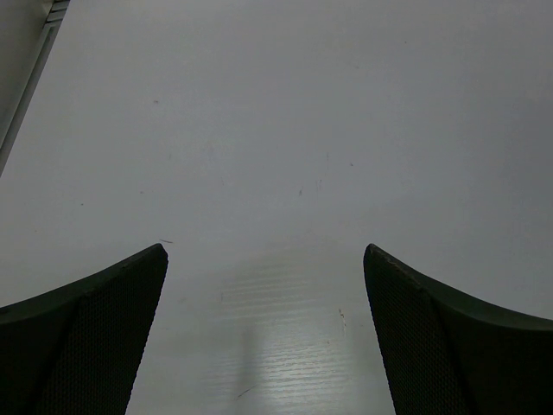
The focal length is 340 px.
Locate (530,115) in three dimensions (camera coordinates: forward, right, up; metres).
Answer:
(0.287, 0.217, 0.081)

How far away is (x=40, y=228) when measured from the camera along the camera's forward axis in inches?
11.49

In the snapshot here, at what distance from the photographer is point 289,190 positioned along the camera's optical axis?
0.917 feet

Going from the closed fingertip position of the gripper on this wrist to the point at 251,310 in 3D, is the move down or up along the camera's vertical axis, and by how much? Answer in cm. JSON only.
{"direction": "down", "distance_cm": 5.2}

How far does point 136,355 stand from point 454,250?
0.695 feet

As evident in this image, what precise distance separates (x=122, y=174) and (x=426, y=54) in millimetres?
322

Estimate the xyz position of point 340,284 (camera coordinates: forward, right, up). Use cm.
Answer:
(23.4, 4.4, -5.1)

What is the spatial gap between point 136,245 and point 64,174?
12.2 cm

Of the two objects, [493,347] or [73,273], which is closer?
[493,347]

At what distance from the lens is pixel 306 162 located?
291mm

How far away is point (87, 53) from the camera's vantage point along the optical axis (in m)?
0.425

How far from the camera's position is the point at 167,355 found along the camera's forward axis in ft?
0.737

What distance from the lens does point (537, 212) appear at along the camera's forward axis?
0.242 meters

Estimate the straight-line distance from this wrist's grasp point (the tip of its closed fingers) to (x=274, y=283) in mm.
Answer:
98

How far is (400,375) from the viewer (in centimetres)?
10.2

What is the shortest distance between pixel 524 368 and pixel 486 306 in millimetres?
31

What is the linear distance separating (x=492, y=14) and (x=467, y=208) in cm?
25.6

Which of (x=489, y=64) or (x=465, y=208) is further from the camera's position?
(x=489, y=64)

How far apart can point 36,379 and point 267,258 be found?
0.614 ft

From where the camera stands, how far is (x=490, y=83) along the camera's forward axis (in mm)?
312

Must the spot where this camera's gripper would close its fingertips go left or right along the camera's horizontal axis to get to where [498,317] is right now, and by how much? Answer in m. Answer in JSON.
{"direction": "right", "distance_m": 0.053}

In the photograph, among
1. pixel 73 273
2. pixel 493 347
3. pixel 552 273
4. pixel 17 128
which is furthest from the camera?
pixel 17 128

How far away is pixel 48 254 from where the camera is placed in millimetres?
277

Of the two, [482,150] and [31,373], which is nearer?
[31,373]

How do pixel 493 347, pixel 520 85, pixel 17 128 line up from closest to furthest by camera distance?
pixel 493 347, pixel 520 85, pixel 17 128

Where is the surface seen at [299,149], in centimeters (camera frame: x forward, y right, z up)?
(30.0, 2.0, 5.4)

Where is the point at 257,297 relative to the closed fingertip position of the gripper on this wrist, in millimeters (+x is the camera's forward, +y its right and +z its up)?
(87, -7, -44)
